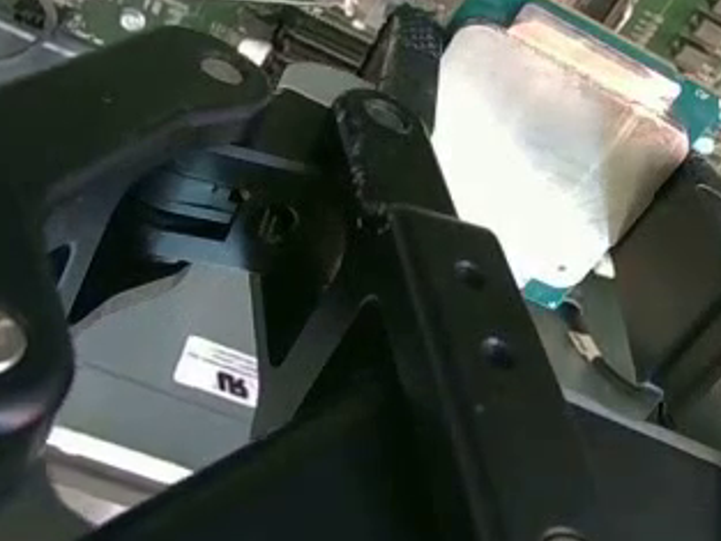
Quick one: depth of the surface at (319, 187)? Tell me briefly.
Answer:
About 107 mm from the camera.
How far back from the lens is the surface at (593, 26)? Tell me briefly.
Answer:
Around 130 mm.
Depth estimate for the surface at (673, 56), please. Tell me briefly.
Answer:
The camera is 285 mm from the surface at (673, 56).
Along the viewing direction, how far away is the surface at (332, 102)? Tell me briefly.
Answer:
Close to 119 mm.
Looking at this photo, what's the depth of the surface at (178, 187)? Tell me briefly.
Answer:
That's 103 mm.
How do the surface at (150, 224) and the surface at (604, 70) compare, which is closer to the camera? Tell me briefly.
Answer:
Should be the surface at (150, 224).
